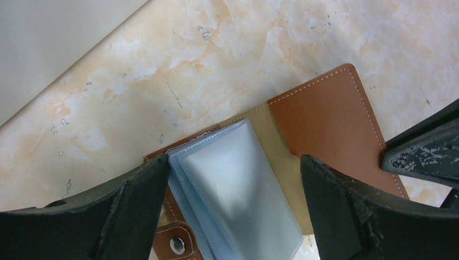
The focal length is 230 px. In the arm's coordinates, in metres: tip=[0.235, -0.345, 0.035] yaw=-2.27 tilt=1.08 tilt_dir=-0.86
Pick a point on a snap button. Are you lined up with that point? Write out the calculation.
Snap button: at (176, 245)
Where the gripper would land if lowered vertically: (232, 160)
Gap right in the picture ≈ -0.033 m
Gap up in the picture ≈ -0.050 m
Picture right, in the arm's axes = (cos(yaw), sin(yaw)) = (cos(-2.27), sin(-2.27)) = (-0.644, -0.765)
Picture up, in the arm's axes = (-sin(yaw), cos(yaw)) = (0.765, -0.644)
Move = gap right × picture right + gap up × picture up = -0.033 × (-0.644, -0.765) + (-0.050) × (0.765, -0.644) = (-0.017, 0.057) m
New position = tip + move = (0.235, -0.345) + (-0.017, 0.057) = (0.218, -0.288) m
Distance to move = √((-0.017)² + 0.057²) = 0.059 m
Lined up (within 0.02 m)? 0.059 ≥ 0.02, so no
